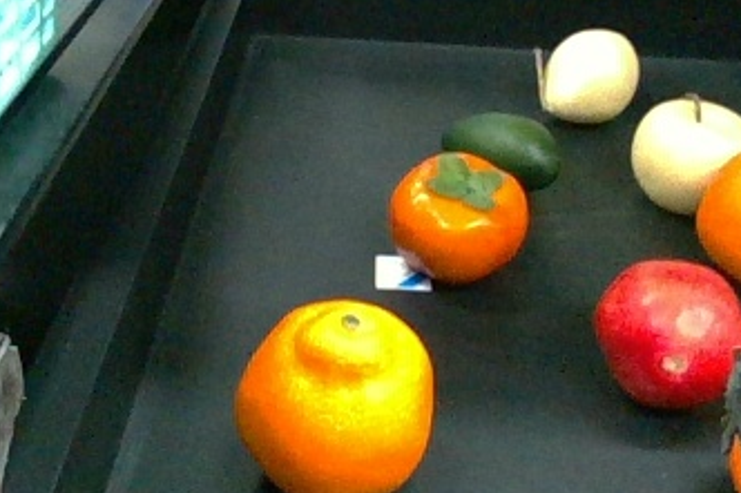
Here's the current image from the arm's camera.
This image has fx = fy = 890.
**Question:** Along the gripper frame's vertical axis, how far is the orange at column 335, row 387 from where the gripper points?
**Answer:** 0.219 meters down

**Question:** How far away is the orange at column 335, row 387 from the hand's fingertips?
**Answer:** 0.323 meters

